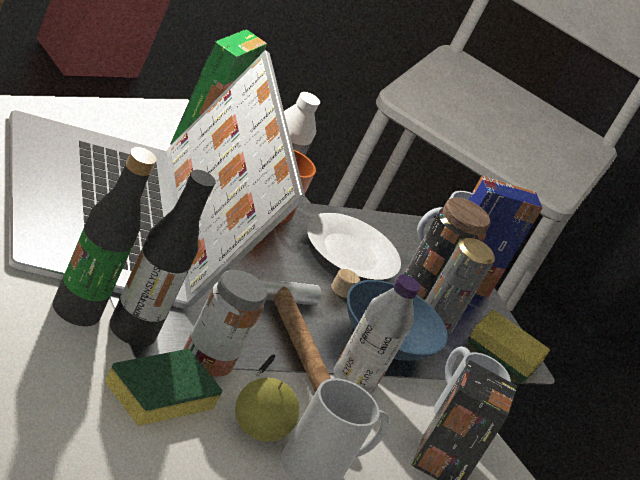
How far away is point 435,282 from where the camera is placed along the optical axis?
2.20 metres

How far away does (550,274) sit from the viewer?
3.71 metres

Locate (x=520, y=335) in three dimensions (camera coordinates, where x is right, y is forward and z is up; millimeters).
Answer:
(276, 2213, -132)

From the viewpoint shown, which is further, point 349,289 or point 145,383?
point 349,289

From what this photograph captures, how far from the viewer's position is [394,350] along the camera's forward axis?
1.97 metres

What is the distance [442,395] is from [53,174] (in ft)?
1.89

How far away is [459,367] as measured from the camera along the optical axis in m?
2.01

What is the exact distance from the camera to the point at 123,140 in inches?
87.46

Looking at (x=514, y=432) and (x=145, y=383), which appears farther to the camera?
(x=514, y=432)

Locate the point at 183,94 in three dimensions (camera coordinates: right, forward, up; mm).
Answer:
(-319, 3748, 340)

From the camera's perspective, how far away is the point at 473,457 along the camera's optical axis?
190.5 cm

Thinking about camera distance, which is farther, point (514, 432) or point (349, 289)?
point (514, 432)

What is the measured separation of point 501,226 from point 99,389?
0.69m

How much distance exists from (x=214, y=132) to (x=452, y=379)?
0.47 meters

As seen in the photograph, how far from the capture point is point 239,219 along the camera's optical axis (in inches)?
78.35

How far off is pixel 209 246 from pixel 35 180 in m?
0.24

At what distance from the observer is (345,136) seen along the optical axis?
3.92 m
